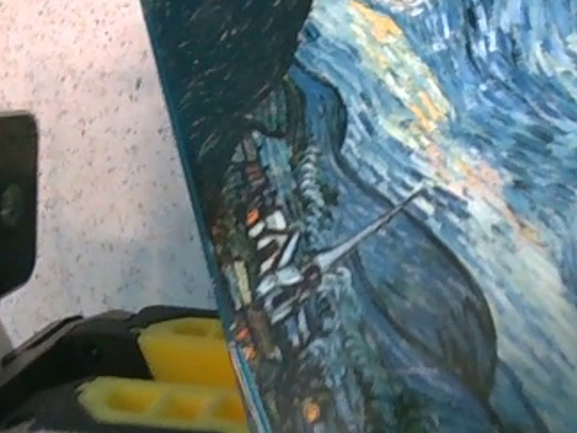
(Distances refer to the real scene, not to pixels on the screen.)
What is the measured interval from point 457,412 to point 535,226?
2.6cm

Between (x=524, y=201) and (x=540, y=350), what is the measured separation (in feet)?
0.062

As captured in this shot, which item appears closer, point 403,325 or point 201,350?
point 403,325

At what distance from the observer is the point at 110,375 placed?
0.175 metres

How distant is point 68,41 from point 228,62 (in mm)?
232

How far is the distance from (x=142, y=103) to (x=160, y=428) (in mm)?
185

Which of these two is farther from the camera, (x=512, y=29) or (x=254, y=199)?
(x=254, y=199)

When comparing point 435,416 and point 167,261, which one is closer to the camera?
point 435,416

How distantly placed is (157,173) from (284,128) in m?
0.157

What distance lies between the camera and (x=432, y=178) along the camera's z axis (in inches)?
3.95

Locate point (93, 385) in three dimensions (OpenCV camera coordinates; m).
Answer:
(-0.042, 0.036, 0.146)

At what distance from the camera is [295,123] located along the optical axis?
121 millimetres

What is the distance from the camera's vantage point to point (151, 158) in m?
0.275

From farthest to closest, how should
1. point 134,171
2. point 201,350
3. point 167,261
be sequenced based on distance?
point 134,171 > point 167,261 > point 201,350

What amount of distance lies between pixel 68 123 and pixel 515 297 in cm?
27.7

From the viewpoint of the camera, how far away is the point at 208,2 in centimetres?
14.3

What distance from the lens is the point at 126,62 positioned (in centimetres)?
30.1

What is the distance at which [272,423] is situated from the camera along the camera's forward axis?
109mm

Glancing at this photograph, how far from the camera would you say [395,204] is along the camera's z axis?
102mm

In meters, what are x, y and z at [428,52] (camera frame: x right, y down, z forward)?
(0.021, -0.024, 0.105)

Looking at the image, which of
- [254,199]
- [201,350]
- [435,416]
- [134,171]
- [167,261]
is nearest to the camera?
[435,416]

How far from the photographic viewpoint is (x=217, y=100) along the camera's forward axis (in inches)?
5.36

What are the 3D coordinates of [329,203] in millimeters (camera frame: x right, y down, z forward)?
(6, -2, 111)
